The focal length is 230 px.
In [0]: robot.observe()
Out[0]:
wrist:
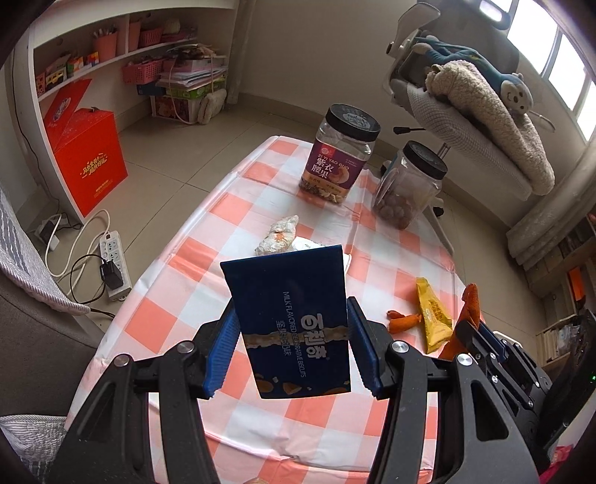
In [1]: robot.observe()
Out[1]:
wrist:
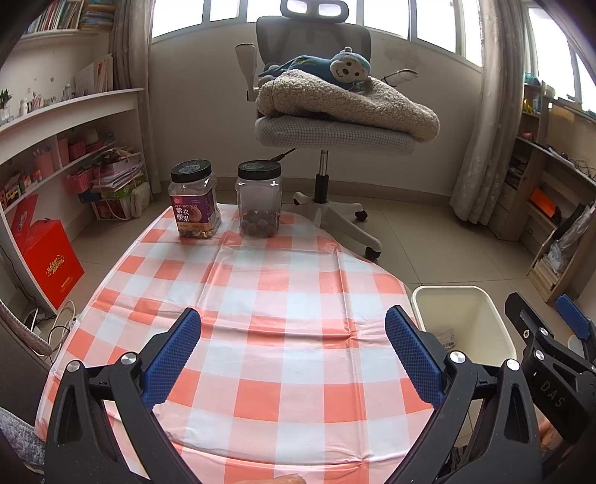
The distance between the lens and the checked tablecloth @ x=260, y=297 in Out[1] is 0.384 m.
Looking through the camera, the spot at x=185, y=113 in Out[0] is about 0.930 m away.
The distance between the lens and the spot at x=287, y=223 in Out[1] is 0.579 m.
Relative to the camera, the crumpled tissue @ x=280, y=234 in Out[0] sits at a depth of 0.331 m.
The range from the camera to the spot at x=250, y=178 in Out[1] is 0.448 m.
